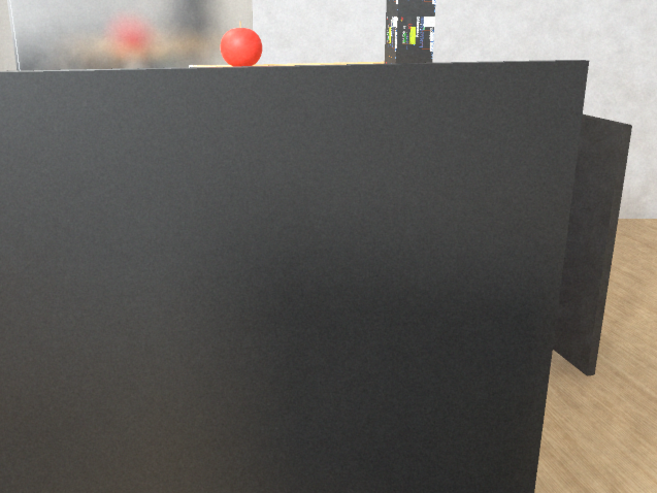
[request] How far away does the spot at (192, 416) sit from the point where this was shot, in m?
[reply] Around 1.00 m.
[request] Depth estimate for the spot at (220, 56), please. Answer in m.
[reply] Around 1.34 m.
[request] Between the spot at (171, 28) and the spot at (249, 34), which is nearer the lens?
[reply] The spot at (249, 34).
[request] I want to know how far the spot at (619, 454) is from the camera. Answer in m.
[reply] Around 2.25 m.
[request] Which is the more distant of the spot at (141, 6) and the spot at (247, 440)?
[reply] The spot at (141, 6).
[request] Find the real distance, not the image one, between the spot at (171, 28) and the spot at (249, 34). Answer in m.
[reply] Around 0.25 m.
